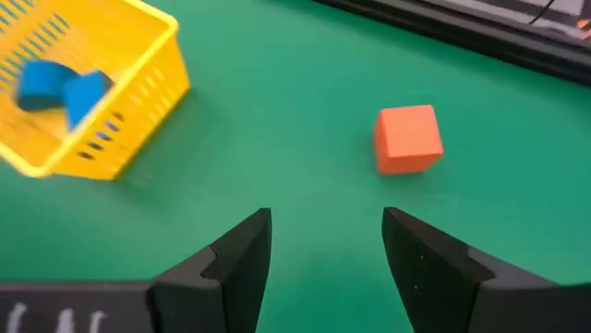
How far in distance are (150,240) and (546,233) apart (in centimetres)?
23.6

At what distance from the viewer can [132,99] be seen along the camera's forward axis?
0.575 feet

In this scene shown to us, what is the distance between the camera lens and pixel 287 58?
0.229 metres

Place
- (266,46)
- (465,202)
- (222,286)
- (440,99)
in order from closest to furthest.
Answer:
1. (222,286)
2. (465,202)
3. (440,99)
4. (266,46)

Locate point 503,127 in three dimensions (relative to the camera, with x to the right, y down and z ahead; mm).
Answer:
(134, -27, 192)

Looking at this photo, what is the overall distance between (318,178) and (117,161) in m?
0.133

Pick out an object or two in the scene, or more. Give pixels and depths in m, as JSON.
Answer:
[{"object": "red-orange cube", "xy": [406, 138], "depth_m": 0.165}]

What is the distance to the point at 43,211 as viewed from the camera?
0.203 m

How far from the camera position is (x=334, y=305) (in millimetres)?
167

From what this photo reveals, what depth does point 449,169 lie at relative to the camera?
0.186 meters

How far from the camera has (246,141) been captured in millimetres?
208

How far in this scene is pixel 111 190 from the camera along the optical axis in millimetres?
204

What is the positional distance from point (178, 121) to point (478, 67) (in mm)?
218

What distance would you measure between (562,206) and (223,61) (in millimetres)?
245

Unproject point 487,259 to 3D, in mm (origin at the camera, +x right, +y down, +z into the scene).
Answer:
(43, 20, 66)

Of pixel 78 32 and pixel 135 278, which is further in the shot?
pixel 78 32

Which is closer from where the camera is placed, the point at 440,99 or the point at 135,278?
the point at 135,278

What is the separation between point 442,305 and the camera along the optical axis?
2.71 inches
